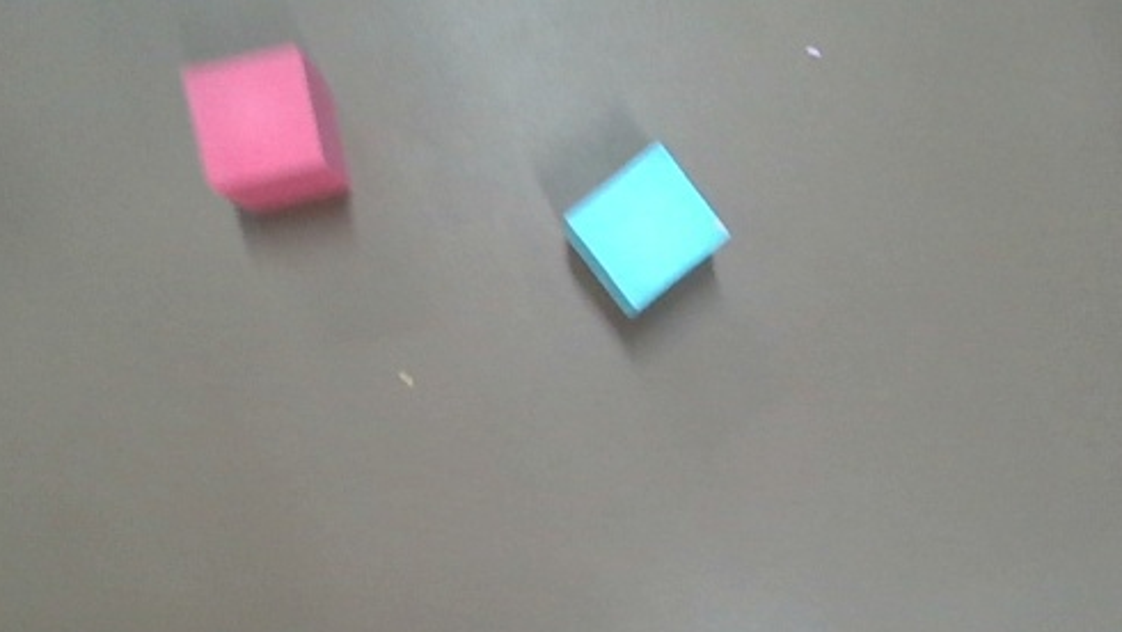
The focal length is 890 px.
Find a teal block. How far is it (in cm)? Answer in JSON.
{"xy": [646, 227], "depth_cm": 44.3}
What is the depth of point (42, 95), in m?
0.491
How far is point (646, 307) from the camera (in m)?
0.503
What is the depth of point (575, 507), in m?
0.508
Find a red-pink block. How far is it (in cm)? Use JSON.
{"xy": [264, 120], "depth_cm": 43.6}
